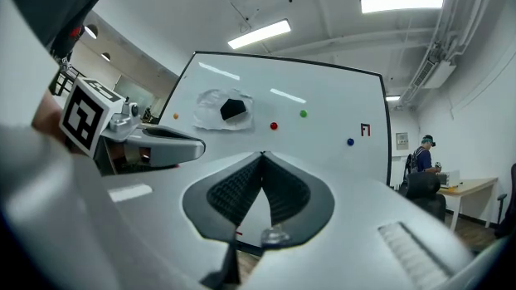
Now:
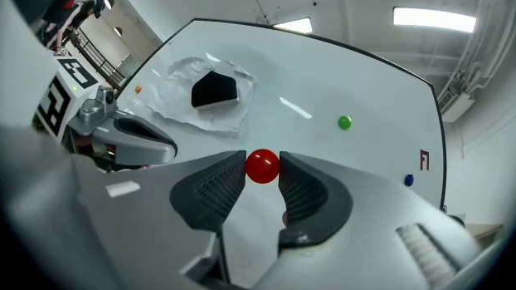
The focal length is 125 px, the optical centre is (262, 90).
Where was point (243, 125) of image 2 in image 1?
[252, 124]
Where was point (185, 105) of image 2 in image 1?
[218, 120]
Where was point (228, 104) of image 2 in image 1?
[242, 114]
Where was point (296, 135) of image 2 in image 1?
[279, 123]
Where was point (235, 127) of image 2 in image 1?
[248, 125]
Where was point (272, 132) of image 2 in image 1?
[267, 124]
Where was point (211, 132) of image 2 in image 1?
[237, 131]
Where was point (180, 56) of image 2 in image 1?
[202, 89]
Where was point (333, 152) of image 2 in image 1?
[298, 129]
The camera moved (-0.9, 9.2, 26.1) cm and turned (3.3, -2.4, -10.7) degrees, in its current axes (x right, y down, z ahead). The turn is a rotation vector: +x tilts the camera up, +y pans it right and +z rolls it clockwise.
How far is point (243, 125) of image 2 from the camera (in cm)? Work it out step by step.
Same point in image 1: (252, 124)
Lens distortion: small
Corrected for the turn = (252, 124) rotated by (-3.3, 2.4, 10.7) degrees = (250, 130)
Shift in x = 250 - 243 = 7 px, too small to triangulate
Depth by eye: about 26.6 cm
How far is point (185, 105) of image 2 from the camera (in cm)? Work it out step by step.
Same point in image 1: (218, 120)
Lens distortion: too large to triangulate
Depth by eye: about 29.7 cm
